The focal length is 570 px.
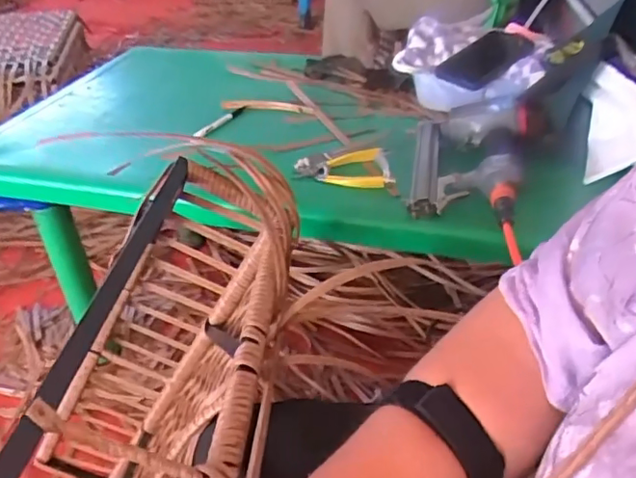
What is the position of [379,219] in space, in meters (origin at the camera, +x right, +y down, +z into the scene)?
(0.073, -0.023, 0.679)

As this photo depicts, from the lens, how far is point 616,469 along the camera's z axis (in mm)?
225

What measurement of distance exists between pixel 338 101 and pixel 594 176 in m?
0.396

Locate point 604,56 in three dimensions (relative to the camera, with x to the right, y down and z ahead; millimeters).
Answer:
(357, -228, 713)

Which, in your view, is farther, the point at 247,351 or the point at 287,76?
the point at 287,76

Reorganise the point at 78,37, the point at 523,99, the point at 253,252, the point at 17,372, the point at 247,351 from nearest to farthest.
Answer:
the point at 247,351, the point at 253,252, the point at 523,99, the point at 17,372, the point at 78,37

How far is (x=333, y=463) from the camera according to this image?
0.311 meters

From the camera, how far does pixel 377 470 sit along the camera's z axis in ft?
0.974

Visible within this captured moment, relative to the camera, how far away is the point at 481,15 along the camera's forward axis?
4.960ft

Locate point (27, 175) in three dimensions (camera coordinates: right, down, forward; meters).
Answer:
(-0.416, -0.090, 0.818)

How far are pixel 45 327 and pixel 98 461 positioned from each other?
0.415 m

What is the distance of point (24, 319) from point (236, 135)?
28.69 inches

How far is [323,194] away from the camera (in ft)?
2.355

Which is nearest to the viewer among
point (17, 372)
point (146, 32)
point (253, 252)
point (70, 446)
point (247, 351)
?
point (247, 351)

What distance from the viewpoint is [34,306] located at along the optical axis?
1308mm

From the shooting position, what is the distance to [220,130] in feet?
2.887

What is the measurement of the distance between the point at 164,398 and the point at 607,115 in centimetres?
68.2

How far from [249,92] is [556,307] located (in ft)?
2.640

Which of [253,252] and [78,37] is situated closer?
[253,252]

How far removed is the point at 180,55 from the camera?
110.1 cm

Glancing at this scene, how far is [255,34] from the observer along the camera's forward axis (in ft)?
7.168

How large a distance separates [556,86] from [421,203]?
24.9cm

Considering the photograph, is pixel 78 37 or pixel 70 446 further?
pixel 78 37
